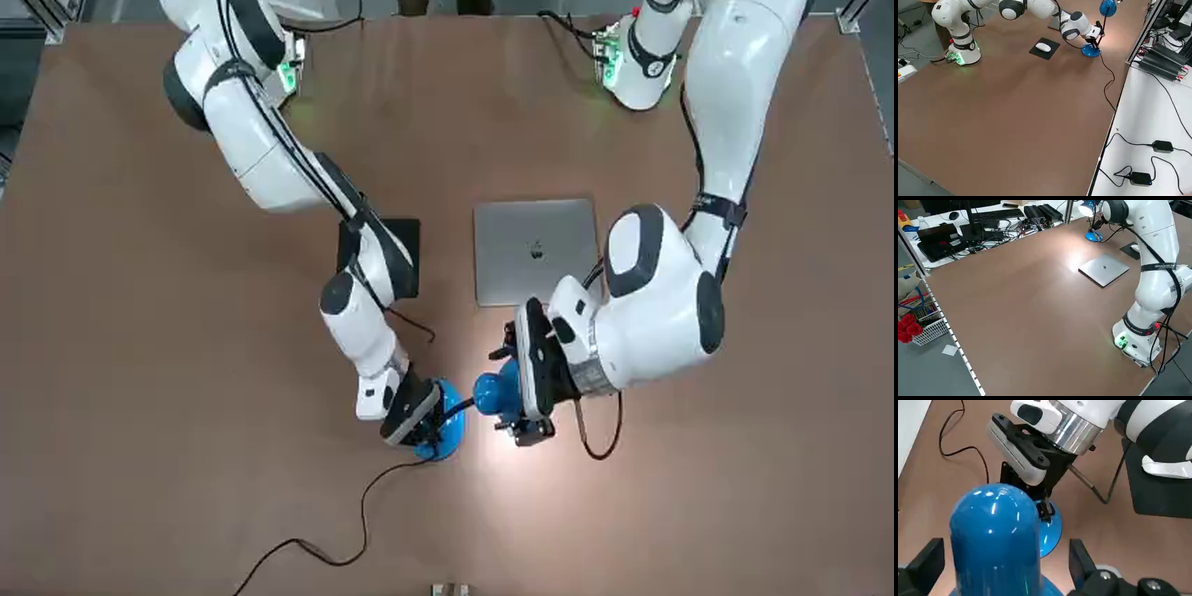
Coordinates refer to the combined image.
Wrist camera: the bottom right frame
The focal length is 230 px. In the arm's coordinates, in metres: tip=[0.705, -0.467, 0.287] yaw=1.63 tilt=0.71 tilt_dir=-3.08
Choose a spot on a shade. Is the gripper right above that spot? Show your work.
Shade: at (995, 535)
Where the gripper would land: (1007, 542)
Offset right in the image ≈ -0.004 m
Offset up in the image ≈ -0.007 m, ignoring height (the point only appears above the landing spot because of the viewpoint)
Image right, in the arm's axes = (cos(yaw), sin(yaw)) = (cos(1.63), sin(1.63)) = (-0.059, 0.998)
Image up, in the arm's axes = (-sin(yaw), cos(yaw)) = (-0.998, -0.059)
Move = offset right * image right + offset up * image up = -0.004 * (-0.059, 0.998) + (-0.007) * (-0.998, -0.059) = (0.007, -0.004) m
Target = tip + move = (0.705, -0.467) + (0.007, -0.004) = (0.712, -0.471) m
Distance to move = sqrt(0.007^2 + (-0.004)^2) = 0.008 m
Lined up (within 0.02 m)? 0.008 < 0.02, so yes
